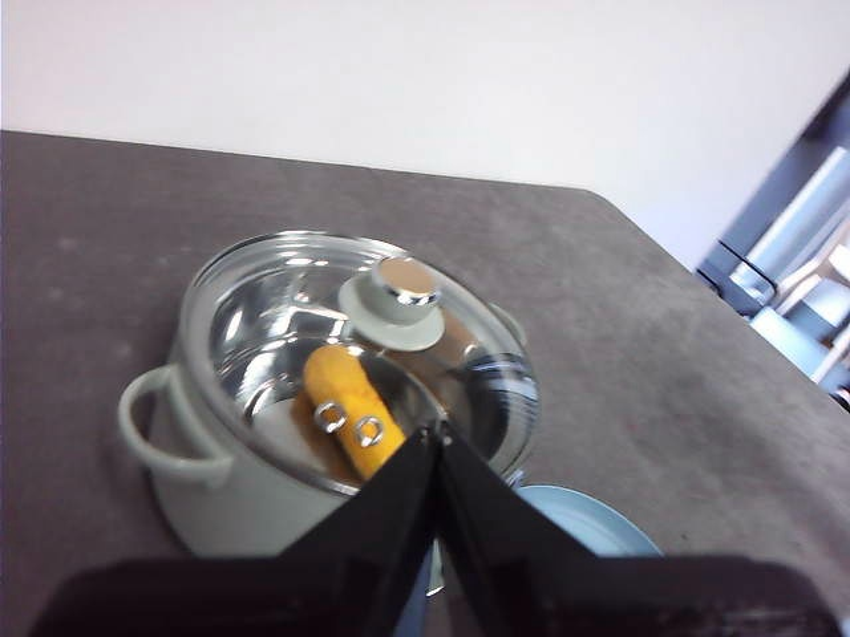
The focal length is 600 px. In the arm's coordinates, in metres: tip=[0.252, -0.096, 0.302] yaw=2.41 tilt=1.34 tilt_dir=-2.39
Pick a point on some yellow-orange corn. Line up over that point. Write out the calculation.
Yellow-orange corn: pixel (353, 406)
Spot straight below the gripper: below the image
Error right in the image ≈ 0.012 m
Error up in the image ≈ 0.219 m
Image right, in the arm's axes = (cos(yaw), sin(yaw)) = (cos(2.41), sin(2.41)) = (-0.744, 0.668)
Image up, in the arm's axes = (-sin(yaw), cos(yaw)) = (-0.668, -0.744)
Move = error right × image right + error up × image up = 0.012 × (-0.744, 0.668) + 0.219 × (-0.668, -0.744) = (-0.155, -0.155) m
New position = tip + move = (0.252, -0.096) + (-0.155, -0.155) = (0.097, -0.251) m
Distance to move = √((-0.155)² + (-0.155)²) = 0.219 m
Lined up before moving (within 0.02 m)? 0.219 ≥ 0.02, so no
